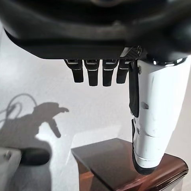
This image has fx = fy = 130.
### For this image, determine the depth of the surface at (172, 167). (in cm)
Its depth is about 35.9 centimeters.

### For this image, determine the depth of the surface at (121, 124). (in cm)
Its depth is about 72.7 centimeters.

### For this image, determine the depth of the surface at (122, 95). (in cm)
Its depth is about 77.9 centimeters.

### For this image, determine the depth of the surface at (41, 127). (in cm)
Its depth is about 56.3 centimeters.

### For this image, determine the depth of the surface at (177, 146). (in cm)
Its depth is about 86.0 centimeters.

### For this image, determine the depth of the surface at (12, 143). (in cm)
Its depth is about 51.0 centimeters.

